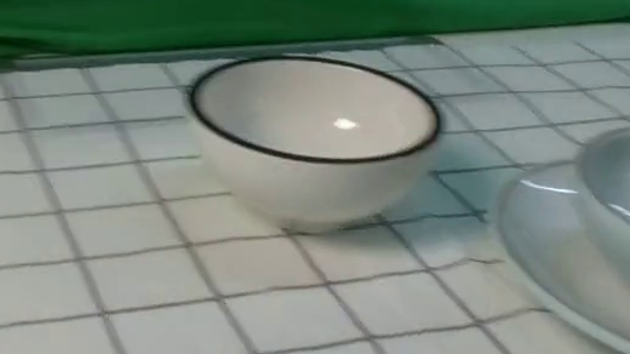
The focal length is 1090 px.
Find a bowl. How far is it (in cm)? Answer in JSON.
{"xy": [318, 131], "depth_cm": 51.7}
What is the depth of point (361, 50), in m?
0.689
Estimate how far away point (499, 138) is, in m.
0.591
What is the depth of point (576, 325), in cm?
41.1
